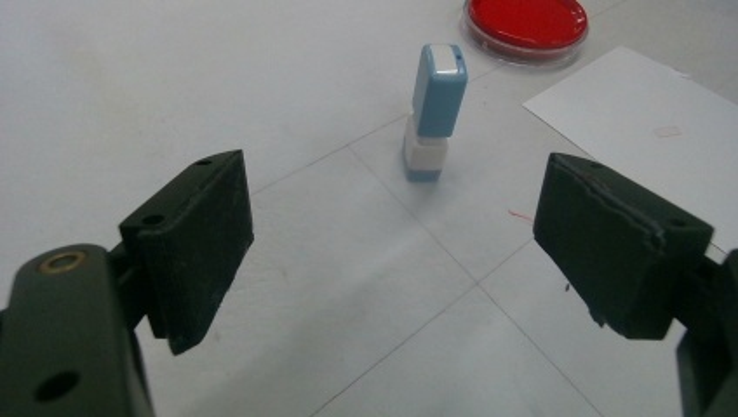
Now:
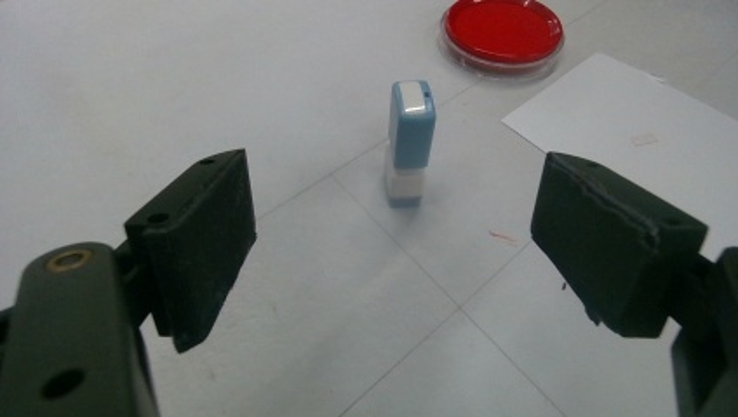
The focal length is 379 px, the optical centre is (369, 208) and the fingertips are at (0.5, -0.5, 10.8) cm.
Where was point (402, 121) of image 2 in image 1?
[432, 83]
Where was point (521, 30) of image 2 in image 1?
[544, 16]
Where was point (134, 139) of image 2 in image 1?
[146, 99]
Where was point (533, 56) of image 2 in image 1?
[556, 43]
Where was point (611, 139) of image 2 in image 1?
[634, 130]
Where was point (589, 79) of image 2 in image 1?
[612, 70]
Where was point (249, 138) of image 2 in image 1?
[264, 105]
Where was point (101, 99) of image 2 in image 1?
[114, 59]
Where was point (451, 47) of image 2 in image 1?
[474, 30]
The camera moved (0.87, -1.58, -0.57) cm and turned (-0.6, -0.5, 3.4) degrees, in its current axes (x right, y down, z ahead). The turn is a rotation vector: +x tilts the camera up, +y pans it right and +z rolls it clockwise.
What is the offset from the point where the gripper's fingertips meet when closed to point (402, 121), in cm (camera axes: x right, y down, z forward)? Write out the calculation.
Match in image 1: (432, 83)
Lens distortion: small
With the camera's turn undone = (432, 83) rotated by (0.6, 0.5, -3.4) degrees = (428, 75)
Disparity in y = 75 - 121 = -46 px
Pixels from centre = 75 - 208 = -133 px
Depth = (focal length × move down - pixels from centre × move ahead) / disparity = (379 × (-1.58) - (-133) × (-0.57)) / (-46) = (-598.82 - 75.81) / (-46) = -674.63 / (-46) = 14.7 cm
Right of the camera = (x - centre x) × depth / focal length = (402 - 369) × 14.7 / 379 = 1.3 cm
Down from the camera = (y - centre y) × depth / focal length = (121 - 208) × 14.7 / 379 = -3.4 cm
Offset = (right, down, depth) - fingertips = (1.3, -3.4, 14.7) - (0.5, -0.5, 10.8) = (0.8, -2.9, 3.9) cm
Would the fingertips close on that exact spot? no
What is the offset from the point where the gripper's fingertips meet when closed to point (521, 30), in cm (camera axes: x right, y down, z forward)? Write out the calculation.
Match in image 1: (544, 16)
Lens distortion: small
With the camera's turn undone = (544, 16) rotated by (0.6, 0.5, -3.4) degrees = (537, 0)
Disparity in y = 0 - 30 = -30 px
Pixels from centre = 0 - 208 = -208 px
Depth = (focal length × move down - pixels from centre × move ahead) / disparity = (379 × (-1.58) - (-208) × (-0.57)) / (-30) = (-598.82 - 118.56) / (-30) = -717.38 / (-30) = 23.9 cm
Right of the camera ≈ 9.7 cm
Down from the camera ≈ -11.4 cm
Offset = (right, down, depth) - fingertips = (9.7, -11.4, 23.9) - (0.5, -0.5, 10.8) = (9.2, -10.9, 13.1) cm
Would the fingertips close on that exact spot? no
